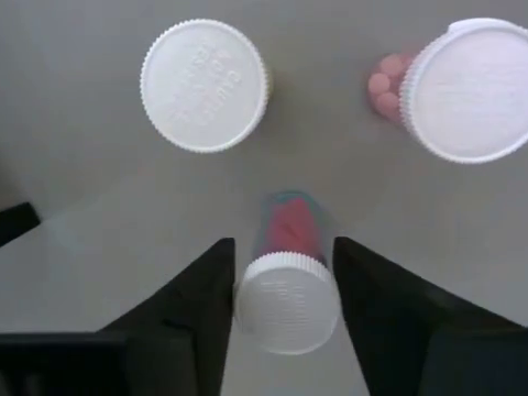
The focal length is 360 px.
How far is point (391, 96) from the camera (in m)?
0.126
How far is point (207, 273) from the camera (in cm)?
8.1
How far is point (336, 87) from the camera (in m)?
0.128
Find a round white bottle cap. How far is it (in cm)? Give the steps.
Location: (286, 304)
Endpoints: (234, 303), (339, 303)
Apparent size = 339 − 234 = 105 px
True size ≈ 2.5 cm
Distance = focal length × true size ÷ apparent size = 360 × 2.5 ÷ 105 = 8.6 cm
